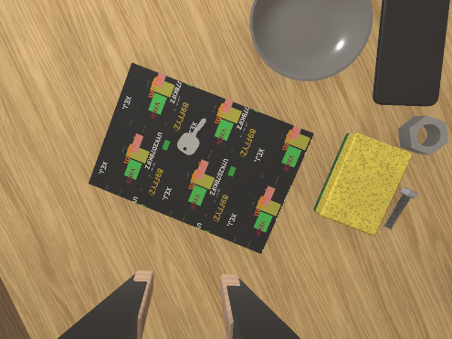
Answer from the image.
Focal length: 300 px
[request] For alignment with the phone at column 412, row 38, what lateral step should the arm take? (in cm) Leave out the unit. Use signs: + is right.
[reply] 24.7
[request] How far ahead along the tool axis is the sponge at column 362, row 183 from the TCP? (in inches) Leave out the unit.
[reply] 9.3
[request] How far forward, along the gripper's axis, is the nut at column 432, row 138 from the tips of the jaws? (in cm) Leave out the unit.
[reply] 25.2
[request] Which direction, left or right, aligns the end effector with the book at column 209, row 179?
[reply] right
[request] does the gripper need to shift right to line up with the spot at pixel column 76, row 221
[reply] no
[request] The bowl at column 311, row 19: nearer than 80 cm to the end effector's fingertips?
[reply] yes
